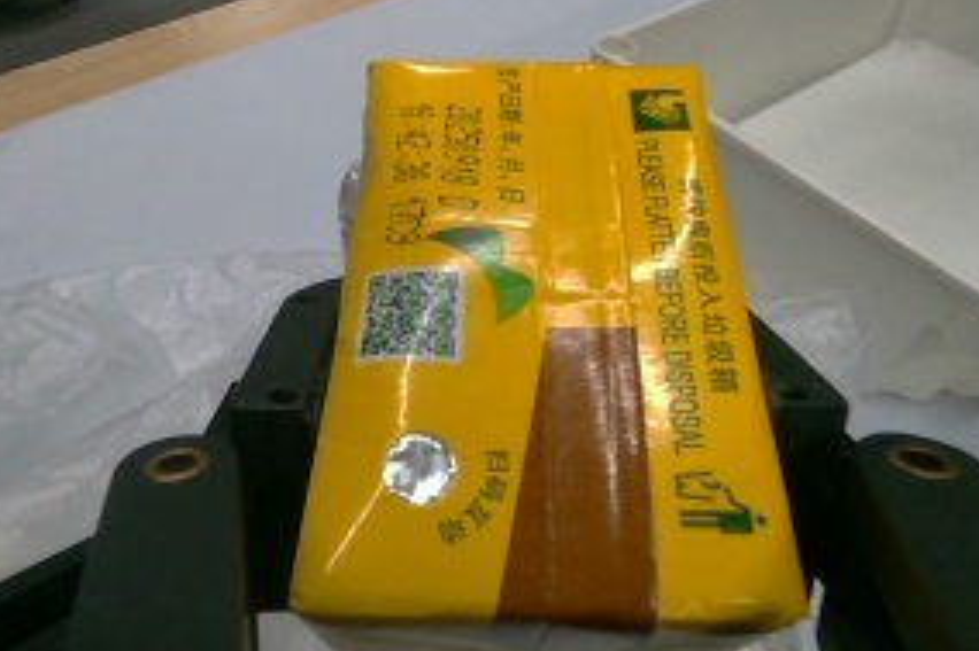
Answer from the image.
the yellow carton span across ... 1.7 inches.
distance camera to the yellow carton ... 2.8 inches.
